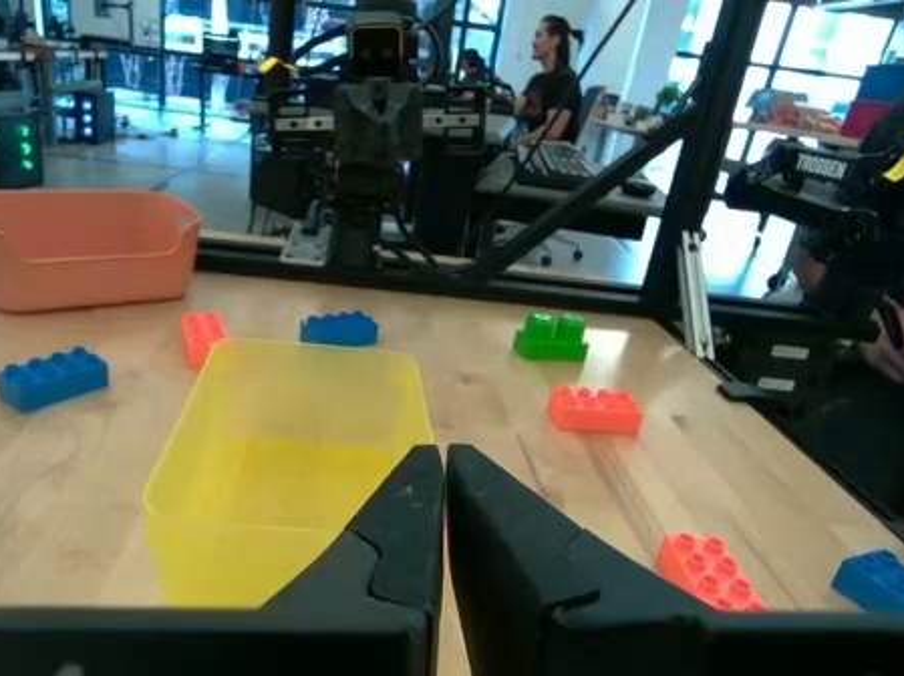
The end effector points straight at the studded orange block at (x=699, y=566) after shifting 15.2 centimetres right and 15.2 centimetres down.
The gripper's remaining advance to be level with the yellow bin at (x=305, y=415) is 29.5 centimetres.
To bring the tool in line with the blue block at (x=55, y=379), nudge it left.
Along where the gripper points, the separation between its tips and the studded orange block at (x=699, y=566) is 17.9 centimetres.
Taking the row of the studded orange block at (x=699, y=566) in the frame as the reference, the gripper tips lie above it.
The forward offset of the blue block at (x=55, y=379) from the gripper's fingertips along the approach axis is 30.7 centimetres.
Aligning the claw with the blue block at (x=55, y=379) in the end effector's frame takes 22.7 centimetres left and 10.0 centimetres down.
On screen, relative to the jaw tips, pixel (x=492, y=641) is lower.
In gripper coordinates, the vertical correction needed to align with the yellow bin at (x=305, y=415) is 12.0 centimetres down.
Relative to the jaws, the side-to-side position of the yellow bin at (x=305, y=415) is 6.0 centimetres left.
